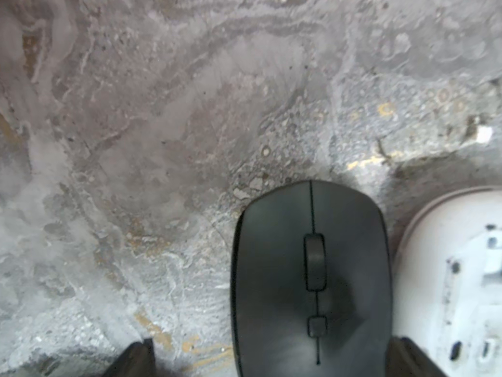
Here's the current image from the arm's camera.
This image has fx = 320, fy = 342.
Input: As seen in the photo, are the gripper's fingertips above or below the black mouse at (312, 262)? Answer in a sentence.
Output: In the photo, the gripper's fingertips are below the black mouse at (312, 262).
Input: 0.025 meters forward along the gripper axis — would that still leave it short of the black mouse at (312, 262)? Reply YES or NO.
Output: NO
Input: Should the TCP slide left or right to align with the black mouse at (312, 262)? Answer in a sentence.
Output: Relative to my fingers, the black mouse at (312, 262) is on my right.
